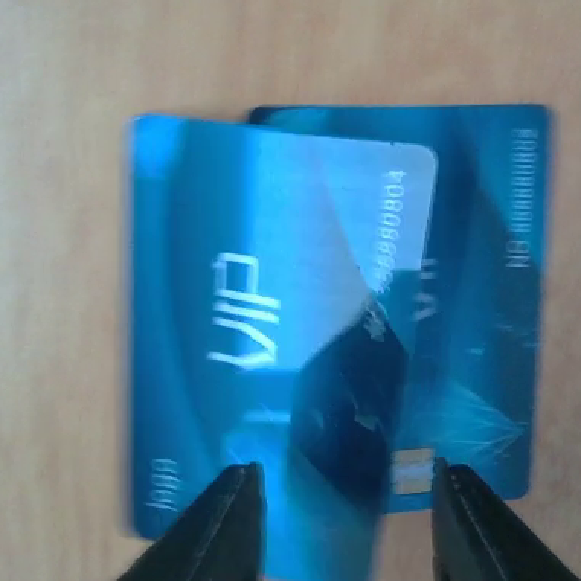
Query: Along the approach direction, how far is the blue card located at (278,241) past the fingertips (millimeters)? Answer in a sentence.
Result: Depth-wise, along the approach, the blue card located at (278,241) lies in front of the fingers by 33 mm.
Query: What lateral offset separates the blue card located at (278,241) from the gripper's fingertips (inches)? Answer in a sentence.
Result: The left-right offset of the blue card located at (278,241) with respect to the end effector is 0.5 in to the left.
